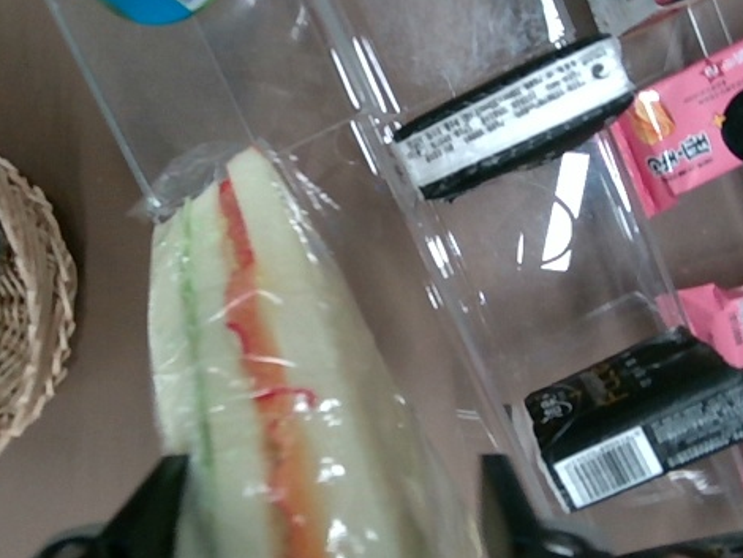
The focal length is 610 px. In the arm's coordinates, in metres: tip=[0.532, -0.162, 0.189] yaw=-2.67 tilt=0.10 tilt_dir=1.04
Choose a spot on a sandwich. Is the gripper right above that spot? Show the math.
Sandwich: pixel (288, 435)
Where the gripper would land: (343, 470)
Offset right in the image: about -0.009 m
Offset up in the image: about 0.018 m
Image right, in the arm's axes = (cos(yaw), sin(yaw)) = (cos(-2.67), sin(-2.67)) = (-0.891, -0.454)
Image up, in the arm's axes = (-sin(yaw), cos(yaw)) = (0.454, -0.891)
Move = offset right * image right + offset up * image up = -0.009 * (-0.891, -0.454) + 0.018 * (0.454, -0.891) = (0.016, -0.012) m
Target = tip + move = (0.532, -0.162) + (0.016, -0.012) = (0.548, -0.174) m
Length of the move = sqrt(0.016^2 + (-0.012)^2) = 0.02000 m
Lined up (within 0.02 m)? 0.02000 >= 0.02, so no
